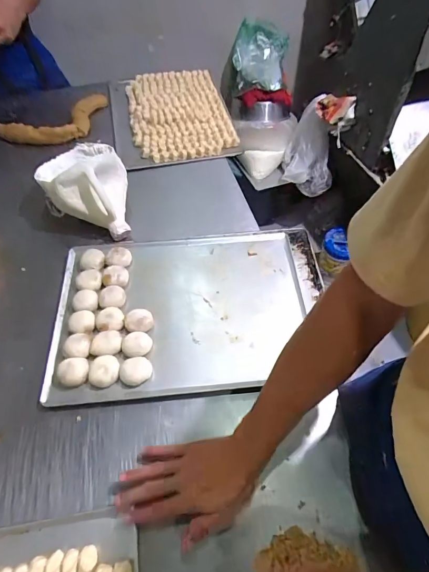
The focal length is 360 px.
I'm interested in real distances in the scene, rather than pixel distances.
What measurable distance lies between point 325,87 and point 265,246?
136.2 centimetres

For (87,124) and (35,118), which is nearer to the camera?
(87,124)

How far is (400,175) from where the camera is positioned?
29.8 centimetres

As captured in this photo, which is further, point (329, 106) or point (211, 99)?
point (329, 106)

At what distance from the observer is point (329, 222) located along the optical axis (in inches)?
82.75

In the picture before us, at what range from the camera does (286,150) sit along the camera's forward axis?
1622mm

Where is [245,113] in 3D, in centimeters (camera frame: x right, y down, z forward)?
(14.2, -79.0, 165.1)

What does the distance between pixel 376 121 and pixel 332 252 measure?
0.575 metres

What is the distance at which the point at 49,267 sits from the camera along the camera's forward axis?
786 millimetres

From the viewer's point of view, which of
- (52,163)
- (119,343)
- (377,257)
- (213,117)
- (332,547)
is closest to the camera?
(377,257)

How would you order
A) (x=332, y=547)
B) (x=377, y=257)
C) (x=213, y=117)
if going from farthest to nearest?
(x=213, y=117)
(x=332, y=547)
(x=377, y=257)

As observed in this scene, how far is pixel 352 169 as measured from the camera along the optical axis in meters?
1.560

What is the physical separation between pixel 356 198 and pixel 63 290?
1.435 meters

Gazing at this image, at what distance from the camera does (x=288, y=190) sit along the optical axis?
5.915ft

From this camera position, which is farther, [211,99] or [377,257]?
[211,99]

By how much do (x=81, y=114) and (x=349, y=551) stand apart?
1257mm

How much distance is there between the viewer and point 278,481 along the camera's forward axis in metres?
0.519

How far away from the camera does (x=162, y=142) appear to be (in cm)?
102.8

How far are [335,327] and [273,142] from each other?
143.8 centimetres

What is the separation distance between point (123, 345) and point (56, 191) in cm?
37.4

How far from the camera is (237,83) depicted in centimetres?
155.3

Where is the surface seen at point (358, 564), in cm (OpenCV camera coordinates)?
(18.4, 35.8, 43.9)

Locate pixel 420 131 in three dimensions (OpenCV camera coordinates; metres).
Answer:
(0.779, -0.581, 1.328)
